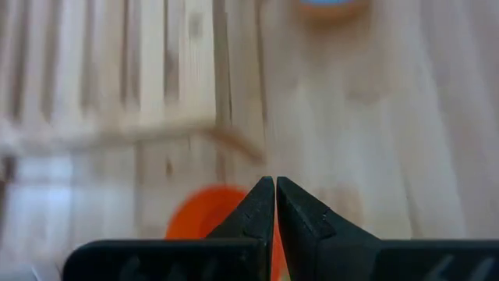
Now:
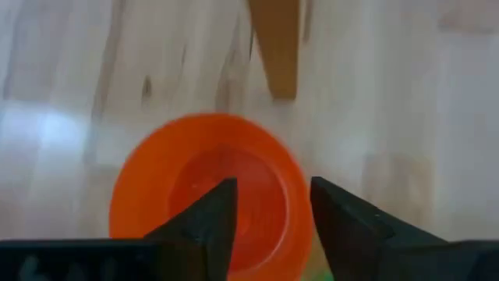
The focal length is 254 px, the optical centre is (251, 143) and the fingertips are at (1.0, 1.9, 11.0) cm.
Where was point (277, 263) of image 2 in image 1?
[273, 272]
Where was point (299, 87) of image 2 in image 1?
[268, 156]
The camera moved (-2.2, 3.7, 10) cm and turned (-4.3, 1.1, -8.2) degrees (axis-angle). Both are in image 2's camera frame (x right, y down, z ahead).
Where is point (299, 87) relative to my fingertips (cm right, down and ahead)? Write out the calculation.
Match in image 1: (268, 156)
Lens distortion: small
Without the rotation = (268, 156) rotated by (4.3, -1.1, 8.2) degrees = (262, 139)
Parallax in y = 139 - 87 = 52 px
Pixels from centre = 139 - 143 = -4 px
Depth = (focal length · move down - pixels from centre · move ahead) / parallax = (254 · 3.7 - (-4) · 10) / 52 = (939.8 - (-40)) / 52 = 979.8 / 52 = 18.8 cm
Right of the camera = (x - centre x) · depth / focal length = (299 - 251) · 18.8 / 254 = 3.6 cm
Down from the camera = (y - centre y) · depth / focal length = (87 - 143) · 18.8 / 254 = -4.1 cm
Offset = (right, down, depth) - fingertips = (3.6, -4.1, 18.8) - (1.0, 1.9, 11.0) = (2.6, -6.0, 7.8) cm
Would the fingertips close on that exact spot? no
